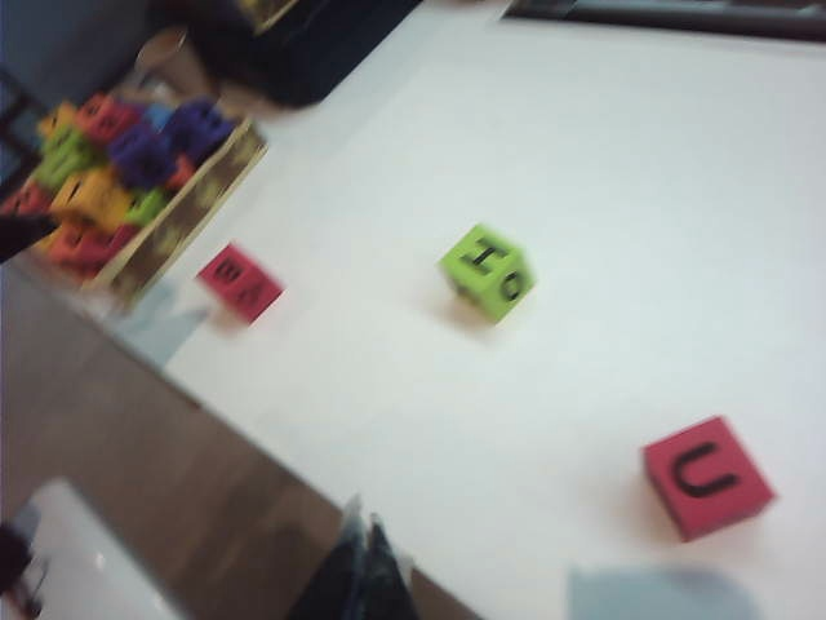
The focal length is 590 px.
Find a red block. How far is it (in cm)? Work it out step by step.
Pixel: (710, 485)
Endpoints: (664, 501), (746, 455)
Size in pixels = sqrt((746 - 664)^2 + (501 - 455)^2) = 94 px
True size: about 5.1 cm
Depth = focal length * true size / size in pixels = 590 * 5.1 / 94 = 32.0 cm
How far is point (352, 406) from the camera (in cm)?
49.1
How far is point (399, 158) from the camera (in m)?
0.633
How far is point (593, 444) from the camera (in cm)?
40.6
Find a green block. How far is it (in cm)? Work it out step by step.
Pixel: (485, 268)
Endpoints: (460, 240), (519, 300)
Size in pixels = sqrt((519 - 460)^2 + (300 - 240)^2) = 84 px
True size: about 6.8 cm
Depth = focal length * true size / size in pixels = 590 * 6.8 / 84 = 47.8 cm
